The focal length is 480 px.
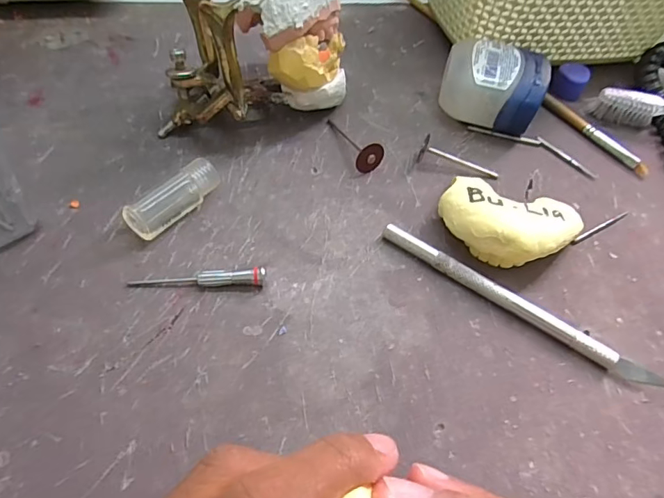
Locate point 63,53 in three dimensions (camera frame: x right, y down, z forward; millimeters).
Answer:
(-170, -124, 307)

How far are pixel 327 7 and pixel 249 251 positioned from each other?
0.129 meters

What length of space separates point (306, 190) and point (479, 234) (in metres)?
0.091

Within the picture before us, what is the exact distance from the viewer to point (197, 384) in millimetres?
193

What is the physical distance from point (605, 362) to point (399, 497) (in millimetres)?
139

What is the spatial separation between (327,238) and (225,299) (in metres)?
0.058

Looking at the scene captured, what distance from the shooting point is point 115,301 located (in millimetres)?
211

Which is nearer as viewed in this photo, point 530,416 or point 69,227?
point 530,416

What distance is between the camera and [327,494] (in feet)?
0.353

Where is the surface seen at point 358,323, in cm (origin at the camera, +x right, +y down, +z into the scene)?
(1.2, 3.3, 21.5)

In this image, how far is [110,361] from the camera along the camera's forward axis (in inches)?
7.70

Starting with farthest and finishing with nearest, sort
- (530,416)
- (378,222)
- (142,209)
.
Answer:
(378,222) → (142,209) → (530,416)

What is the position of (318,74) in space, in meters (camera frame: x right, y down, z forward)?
(-0.007, -0.093, 0.257)

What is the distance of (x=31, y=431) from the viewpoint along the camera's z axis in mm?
179

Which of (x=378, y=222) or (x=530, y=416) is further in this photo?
(x=378, y=222)

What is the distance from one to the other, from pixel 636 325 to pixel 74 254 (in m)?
0.262

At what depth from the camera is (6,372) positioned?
190 millimetres

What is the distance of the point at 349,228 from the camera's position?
9.61 inches

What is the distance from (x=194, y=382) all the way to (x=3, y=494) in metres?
0.071

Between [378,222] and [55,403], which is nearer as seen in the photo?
[55,403]

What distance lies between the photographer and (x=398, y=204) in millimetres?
257

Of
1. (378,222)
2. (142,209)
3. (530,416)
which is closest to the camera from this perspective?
(530,416)

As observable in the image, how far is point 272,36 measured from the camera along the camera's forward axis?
9.31 inches
